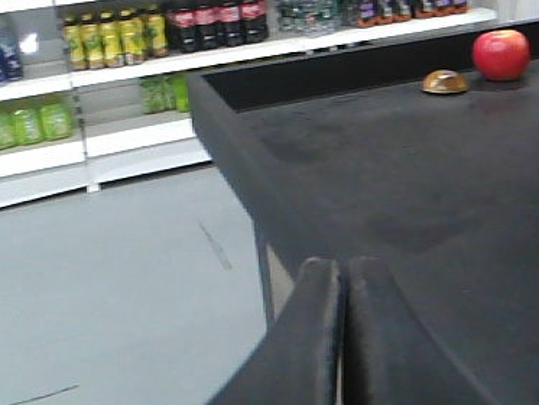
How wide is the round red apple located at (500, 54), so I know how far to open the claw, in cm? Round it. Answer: Maybe 9 cm.
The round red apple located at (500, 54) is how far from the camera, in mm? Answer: Its depth is about 1201 mm.
